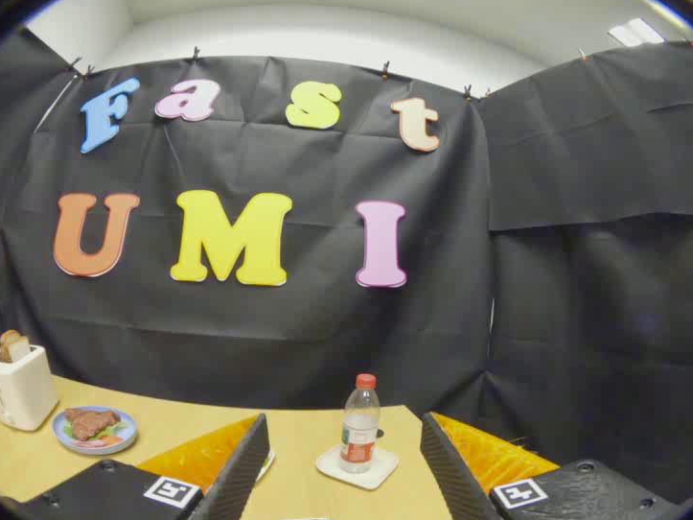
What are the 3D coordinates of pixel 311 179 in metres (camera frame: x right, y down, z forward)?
(-0.123, -0.318, 1.031)

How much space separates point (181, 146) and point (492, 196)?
1.287m

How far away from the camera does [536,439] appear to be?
0.708 m

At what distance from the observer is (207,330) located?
0.806 meters

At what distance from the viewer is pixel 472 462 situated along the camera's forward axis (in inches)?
3.23

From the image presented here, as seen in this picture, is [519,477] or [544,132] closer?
[519,477]

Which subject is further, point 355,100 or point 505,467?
point 355,100

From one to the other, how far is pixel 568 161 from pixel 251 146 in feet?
3.886

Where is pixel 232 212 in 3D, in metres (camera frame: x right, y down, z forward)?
(-0.356, -0.174, 0.913)

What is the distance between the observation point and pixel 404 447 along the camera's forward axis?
1.678ft

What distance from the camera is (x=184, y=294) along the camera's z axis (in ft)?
2.656

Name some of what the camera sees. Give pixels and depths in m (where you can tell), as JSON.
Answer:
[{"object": "plate", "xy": [266, 465]}, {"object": "red cap", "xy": [366, 382], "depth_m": 0.442}, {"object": "white coaster", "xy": [370, 478], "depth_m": 0.390}]

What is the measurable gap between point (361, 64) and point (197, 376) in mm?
1764

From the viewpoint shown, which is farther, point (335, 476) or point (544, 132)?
point (544, 132)

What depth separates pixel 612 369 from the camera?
23.24 inches

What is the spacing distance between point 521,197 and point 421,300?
662 millimetres

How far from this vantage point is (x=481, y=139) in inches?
53.48

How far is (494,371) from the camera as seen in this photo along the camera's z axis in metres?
0.983
